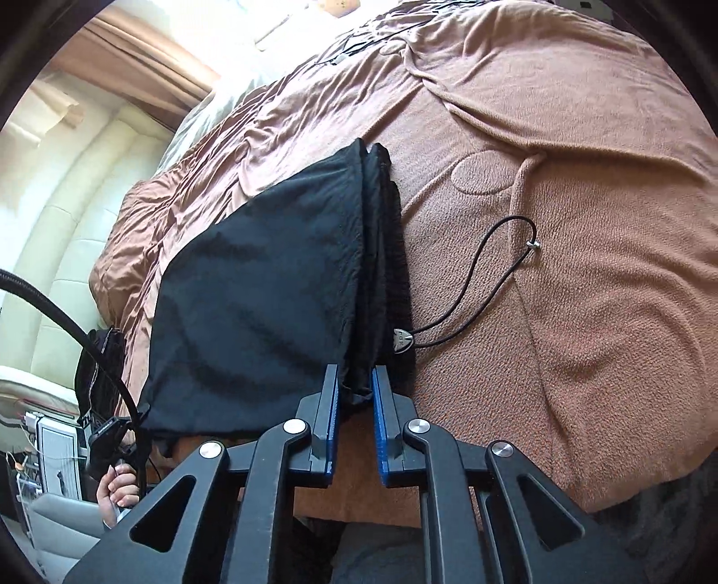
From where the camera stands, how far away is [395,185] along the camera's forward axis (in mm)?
221

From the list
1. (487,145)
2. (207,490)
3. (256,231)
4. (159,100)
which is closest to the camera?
(207,490)

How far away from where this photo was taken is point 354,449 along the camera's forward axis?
17.3cm

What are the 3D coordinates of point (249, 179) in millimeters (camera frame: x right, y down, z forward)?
(-175, -208, 419)

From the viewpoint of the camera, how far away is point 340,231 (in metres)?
0.205

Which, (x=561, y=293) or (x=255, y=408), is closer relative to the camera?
(x=561, y=293)

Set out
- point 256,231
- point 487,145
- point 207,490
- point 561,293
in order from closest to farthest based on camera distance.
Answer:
1. point 207,490
2. point 561,293
3. point 487,145
4. point 256,231

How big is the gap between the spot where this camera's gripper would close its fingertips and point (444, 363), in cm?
6.1

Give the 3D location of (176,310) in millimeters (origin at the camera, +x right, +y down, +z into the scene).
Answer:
(-240, 9, 327)

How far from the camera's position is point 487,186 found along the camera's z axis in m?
0.179

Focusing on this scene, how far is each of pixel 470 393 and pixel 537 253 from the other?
9.5 centimetres

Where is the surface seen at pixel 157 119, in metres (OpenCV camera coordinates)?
(-1.158, -1.082, 1.082)

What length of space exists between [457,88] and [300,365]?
1.083ft

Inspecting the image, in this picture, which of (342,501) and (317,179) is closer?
(342,501)

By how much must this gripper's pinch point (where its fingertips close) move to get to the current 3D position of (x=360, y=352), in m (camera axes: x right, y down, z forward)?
(0.002, -0.010, 0.025)

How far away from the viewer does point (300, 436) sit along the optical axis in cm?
7.4

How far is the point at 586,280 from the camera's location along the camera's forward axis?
0.124 meters

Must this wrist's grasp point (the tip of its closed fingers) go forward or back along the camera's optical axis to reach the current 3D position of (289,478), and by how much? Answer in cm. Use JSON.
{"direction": "back", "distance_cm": 6.4}

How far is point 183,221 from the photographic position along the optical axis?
568 millimetres

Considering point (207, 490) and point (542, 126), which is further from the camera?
point (542, 126)

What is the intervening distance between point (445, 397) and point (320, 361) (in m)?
0.084

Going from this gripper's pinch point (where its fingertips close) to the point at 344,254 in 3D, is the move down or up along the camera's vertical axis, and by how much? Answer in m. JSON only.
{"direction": "up", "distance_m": 0.070}

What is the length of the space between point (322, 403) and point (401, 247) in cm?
13.8

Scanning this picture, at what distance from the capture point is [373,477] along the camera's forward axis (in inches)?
6.27

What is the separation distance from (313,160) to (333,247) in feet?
0.608

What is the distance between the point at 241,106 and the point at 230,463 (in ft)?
2.987

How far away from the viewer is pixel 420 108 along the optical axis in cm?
25.4
